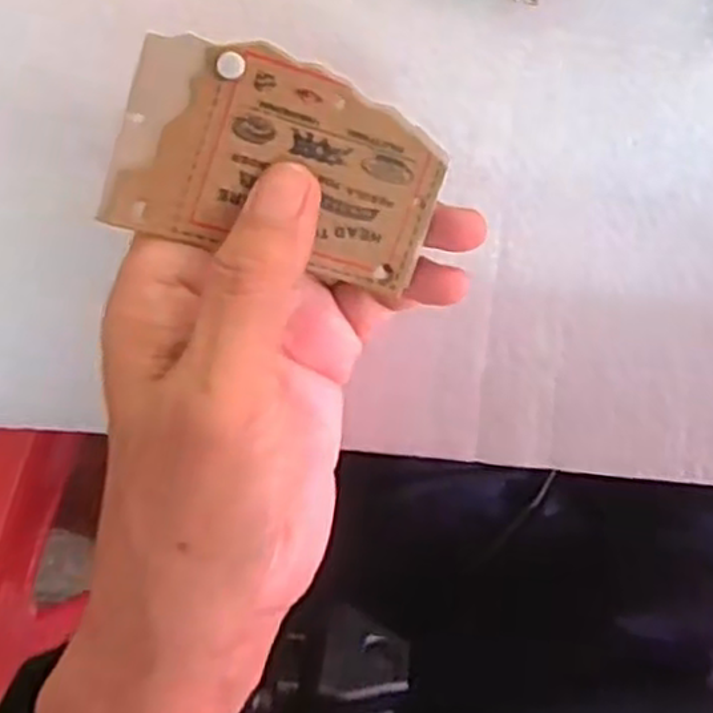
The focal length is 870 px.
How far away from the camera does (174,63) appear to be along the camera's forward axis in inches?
8.68

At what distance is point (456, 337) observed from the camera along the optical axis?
0.287m

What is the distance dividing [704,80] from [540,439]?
13.2 centimetres

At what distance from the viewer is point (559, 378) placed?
0.284 m

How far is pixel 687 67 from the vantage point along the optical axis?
0.266 meters

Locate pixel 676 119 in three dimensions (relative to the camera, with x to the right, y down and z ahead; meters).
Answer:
(0.107, -0.078, 0.269)

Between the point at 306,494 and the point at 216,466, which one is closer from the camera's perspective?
the point at 216,466

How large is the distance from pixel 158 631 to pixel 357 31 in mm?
179

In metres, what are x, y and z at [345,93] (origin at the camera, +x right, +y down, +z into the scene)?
(-0.003, -0.070, 0.226)

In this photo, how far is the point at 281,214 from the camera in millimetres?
225

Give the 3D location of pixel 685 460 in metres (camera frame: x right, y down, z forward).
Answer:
(0.109, 0.034, 0.285)

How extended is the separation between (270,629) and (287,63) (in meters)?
0.152

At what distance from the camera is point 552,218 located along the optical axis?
274 millimetres

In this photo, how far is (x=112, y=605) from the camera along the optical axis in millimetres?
237

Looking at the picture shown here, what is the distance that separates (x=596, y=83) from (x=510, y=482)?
0.216 m

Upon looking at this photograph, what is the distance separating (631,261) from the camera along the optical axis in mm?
275

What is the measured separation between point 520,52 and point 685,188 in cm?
7.1

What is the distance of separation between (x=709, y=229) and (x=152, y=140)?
17.5 centimetres

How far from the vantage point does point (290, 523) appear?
250 mm
